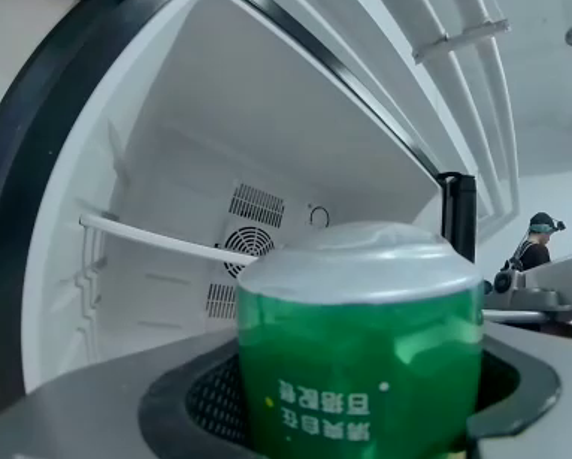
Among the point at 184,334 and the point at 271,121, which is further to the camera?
the point at 184,334

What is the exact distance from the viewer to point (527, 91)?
129.3cm

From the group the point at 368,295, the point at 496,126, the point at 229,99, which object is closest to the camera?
the point at 368,295

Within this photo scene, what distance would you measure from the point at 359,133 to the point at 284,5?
0.74 m

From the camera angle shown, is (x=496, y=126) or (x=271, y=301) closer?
(x=271, y=301)

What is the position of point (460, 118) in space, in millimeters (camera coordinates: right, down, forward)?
(964, -630, 925)

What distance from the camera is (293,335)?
0.07 metres

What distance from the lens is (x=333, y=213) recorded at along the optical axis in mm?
435

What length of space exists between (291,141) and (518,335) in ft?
0.88

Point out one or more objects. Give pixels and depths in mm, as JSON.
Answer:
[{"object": "can", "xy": [357, 395], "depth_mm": 57}]

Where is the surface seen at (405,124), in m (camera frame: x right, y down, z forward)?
(0.646, -0.589, 1.048)

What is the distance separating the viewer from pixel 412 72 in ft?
2.67

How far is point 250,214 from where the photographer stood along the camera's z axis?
348 millimetres

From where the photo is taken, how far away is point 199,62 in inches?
6.20

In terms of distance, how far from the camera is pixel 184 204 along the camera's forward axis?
0.972 feet

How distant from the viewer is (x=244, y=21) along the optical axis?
12.2cm

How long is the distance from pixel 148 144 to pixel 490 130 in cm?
173.1

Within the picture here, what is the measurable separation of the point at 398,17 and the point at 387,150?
0.83 meters
